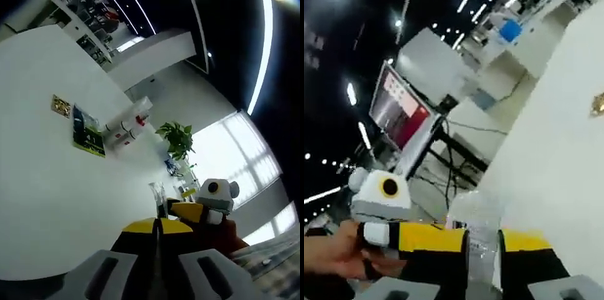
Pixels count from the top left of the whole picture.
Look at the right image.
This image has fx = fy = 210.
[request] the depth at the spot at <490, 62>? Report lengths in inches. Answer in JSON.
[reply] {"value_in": 133.5}
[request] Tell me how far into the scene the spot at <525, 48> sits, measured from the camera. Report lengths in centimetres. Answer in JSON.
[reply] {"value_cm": 259.7}
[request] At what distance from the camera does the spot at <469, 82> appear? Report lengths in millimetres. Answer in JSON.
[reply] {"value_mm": 4344}
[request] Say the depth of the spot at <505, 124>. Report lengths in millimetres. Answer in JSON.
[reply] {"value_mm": 2945}
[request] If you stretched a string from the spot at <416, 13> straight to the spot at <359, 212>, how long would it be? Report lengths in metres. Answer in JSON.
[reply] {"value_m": 4.971}
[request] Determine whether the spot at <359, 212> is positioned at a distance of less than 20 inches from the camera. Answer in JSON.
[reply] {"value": true}
